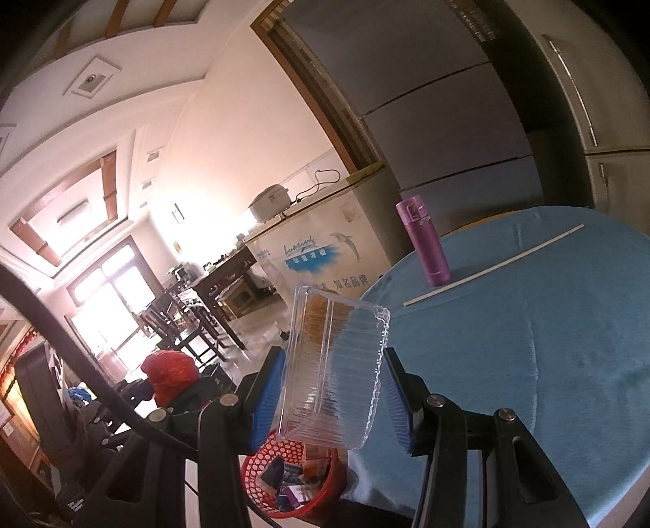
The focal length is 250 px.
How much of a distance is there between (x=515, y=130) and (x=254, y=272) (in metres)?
3.10

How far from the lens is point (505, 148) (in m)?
0.57

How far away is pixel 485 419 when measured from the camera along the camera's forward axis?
6.6 centimetres

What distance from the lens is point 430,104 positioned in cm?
61.9

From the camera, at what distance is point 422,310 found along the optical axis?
0.52 m

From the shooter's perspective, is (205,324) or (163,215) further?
(163,215)

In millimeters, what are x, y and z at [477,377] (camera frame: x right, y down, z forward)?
(222, 136, 309)

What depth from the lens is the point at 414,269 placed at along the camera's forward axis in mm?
684

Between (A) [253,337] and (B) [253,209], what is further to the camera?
(A) [253,337]

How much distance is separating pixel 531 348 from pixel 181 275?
521.6 cm

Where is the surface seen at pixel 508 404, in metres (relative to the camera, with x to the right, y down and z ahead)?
(0.238, 0.157, 0.241)

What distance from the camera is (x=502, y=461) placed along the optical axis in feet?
0.15

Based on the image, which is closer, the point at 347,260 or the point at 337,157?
the point at 347,260

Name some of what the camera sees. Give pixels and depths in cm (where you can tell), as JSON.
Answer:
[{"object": "clear ribbed plastic tray", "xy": [333, 365]}, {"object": "red bag", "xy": [168, 377], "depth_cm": 15.9}, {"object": "red basket", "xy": [260, 487], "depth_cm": 39.6}]

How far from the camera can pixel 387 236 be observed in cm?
121.0

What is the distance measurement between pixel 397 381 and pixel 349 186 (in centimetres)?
110.0

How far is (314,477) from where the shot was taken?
0.41 m

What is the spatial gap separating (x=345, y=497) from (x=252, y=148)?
97.74 inches
